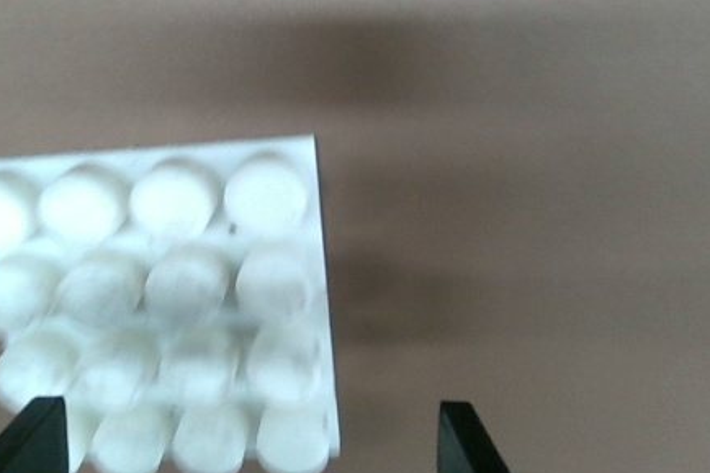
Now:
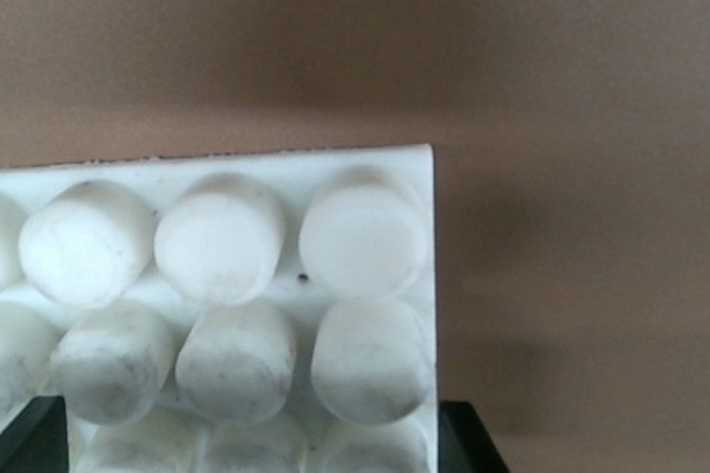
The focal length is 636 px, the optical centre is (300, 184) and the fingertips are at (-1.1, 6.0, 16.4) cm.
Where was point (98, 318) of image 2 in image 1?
[90, 258]
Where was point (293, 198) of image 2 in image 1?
[222, 171]
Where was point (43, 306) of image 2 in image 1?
[53, 250]
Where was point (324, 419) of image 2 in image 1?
[248, 327]
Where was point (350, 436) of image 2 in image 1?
[264, 336]
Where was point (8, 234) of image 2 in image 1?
[30, 200]
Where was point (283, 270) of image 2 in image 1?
[217, 220]
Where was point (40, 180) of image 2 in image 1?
[52, 163]
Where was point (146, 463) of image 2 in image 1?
[125, 359]
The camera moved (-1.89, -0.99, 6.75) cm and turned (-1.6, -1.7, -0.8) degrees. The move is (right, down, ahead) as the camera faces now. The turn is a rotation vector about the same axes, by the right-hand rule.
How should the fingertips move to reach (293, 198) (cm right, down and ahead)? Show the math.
Same point in image 1: (222, 171)
Lens distortion: small
Corrected for the turn = (222, 171) rotated by (1.6, 1.7, 0.8) degrees = (241, 152)
Shift in x = 241 − 293 = -52 px
Pixels from centre = 241 − 300 = -59 px
Depth = (focal length × move right − pixels from centre × move ahead) / shift = (636 × (-1.89) − (-59) × 6.75) / (-52) = (-1202.04 − (-398.25)) / (-52) = -803.79 / (-52) = 15.5 cm
Right of the camera = (x − centre x) × depth / focal length = (293 − 300) × 15.5 / 636 = -0.2 cm
Down from the camera = (y − centre y) × depth / focal length = (198 − 184) × 15.5 / 636 = 0.3 cm
Offset = (right, down, depth) − fingertips = (-0.2, 0.3, 15.5) − (-1.1, 6.0, 16.4) = (0.9, -5.7, -0.9) cm
Between the fingers? no
